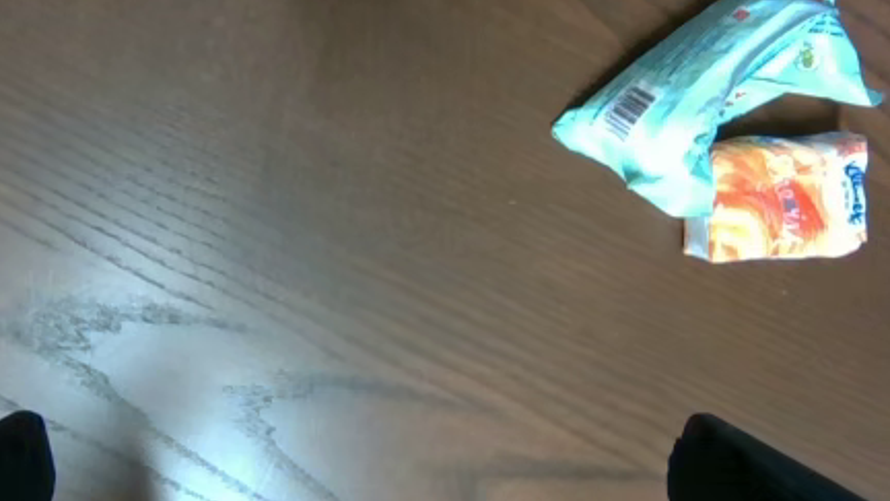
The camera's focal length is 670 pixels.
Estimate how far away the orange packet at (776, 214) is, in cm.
29.7
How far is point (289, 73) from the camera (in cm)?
28.4
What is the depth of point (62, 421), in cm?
29.9
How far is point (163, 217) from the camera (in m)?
0.288
